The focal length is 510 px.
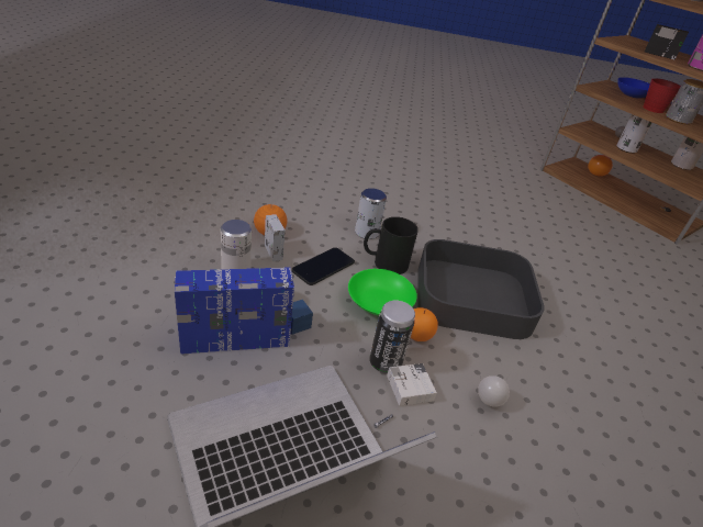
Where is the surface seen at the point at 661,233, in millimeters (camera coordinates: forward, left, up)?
(1584, -964, 94)

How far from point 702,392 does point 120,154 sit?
1.614m

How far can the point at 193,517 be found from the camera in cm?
72.3

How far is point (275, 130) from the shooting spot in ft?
5.938

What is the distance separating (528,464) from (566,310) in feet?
1.548

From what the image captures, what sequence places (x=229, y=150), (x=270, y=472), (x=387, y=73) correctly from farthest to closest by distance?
(x=387, y=73) → (x=229, y=150) → (x=270, y=472)

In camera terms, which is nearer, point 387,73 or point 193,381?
point 193,381

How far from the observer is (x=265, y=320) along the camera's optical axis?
955 mm

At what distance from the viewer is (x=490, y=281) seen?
1.272 meters

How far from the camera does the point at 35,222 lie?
121.6 centimetres

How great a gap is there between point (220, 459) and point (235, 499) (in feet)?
0.231

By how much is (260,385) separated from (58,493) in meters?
0.336

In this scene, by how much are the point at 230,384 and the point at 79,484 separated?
27.2cm

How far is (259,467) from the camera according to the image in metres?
0.794

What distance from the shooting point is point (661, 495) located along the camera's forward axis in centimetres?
86.5

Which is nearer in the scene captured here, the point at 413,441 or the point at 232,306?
the point at 413,441

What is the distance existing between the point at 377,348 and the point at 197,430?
34.7cm

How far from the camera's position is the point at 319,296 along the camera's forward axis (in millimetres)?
1144

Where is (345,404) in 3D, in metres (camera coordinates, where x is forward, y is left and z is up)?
(0.910, 0.011, -0.252)

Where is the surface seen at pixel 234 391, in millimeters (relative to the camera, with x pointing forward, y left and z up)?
(914, 210, -229)

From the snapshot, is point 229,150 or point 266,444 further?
point 229,150

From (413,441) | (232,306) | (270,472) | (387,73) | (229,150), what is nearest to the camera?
(413,441)

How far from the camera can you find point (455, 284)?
1.242 m
